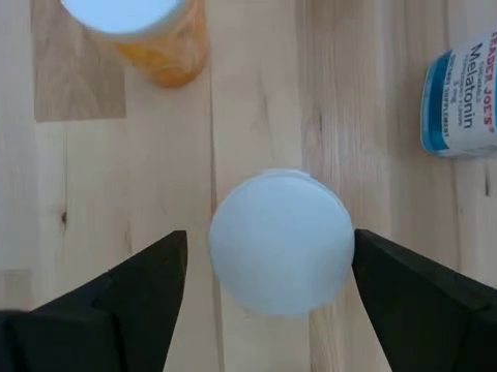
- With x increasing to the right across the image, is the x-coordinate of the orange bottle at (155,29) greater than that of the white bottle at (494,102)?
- no
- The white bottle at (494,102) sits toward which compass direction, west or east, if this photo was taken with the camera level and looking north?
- east
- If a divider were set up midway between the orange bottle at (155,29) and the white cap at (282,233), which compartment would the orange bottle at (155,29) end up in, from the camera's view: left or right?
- left
